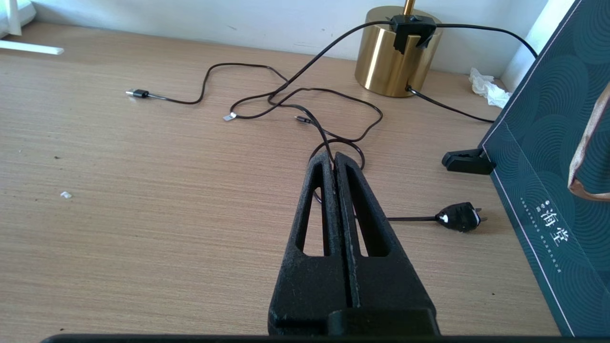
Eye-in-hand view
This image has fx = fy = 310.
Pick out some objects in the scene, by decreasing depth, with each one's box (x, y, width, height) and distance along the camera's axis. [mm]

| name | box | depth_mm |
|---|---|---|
| crumpled white tissue | [469, 68, 43, 40] | 507 |
| gold lamp base | [355, 6, 87, 91] | 467 |
| white plastic strip | [0, 40, 64, 15] | 454 |
| black clip | [391, 15, 46, 39] | 408 |
| black clip | [442, 149, 54, 26] | 384 |
| black power plug | [435, 202, 51, 30] | 324 |
| dark teal box | [480, 0, 130, 336] | 276 |

